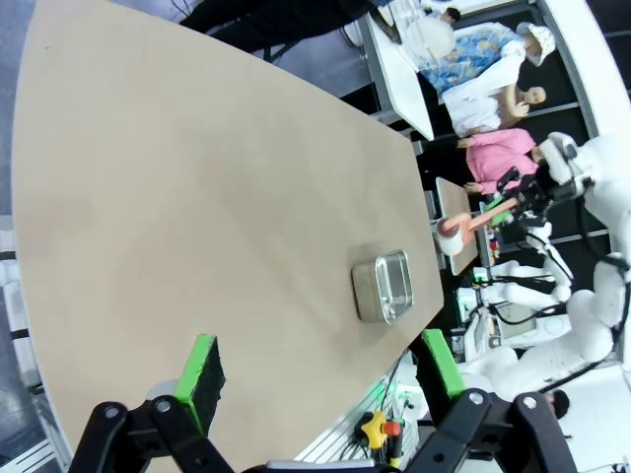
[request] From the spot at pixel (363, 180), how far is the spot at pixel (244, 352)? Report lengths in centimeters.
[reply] Somewhere around 49 cm.
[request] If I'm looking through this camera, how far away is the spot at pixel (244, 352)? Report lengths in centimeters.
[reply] It's 40 cm away.
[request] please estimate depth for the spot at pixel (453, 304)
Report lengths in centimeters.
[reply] The camera is 198 cm from the spot at pixel (453, 304).
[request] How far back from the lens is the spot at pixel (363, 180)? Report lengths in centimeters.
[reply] Its depth is about 77 cm.
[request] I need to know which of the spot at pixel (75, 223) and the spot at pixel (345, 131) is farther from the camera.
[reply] The spot at pixel (345, 131) is further.
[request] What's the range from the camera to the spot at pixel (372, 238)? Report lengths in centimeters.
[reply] The spot at pixel (372, 238) sits about 75 cm away.
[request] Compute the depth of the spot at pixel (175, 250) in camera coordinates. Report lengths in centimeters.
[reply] Maybe 34 cm.
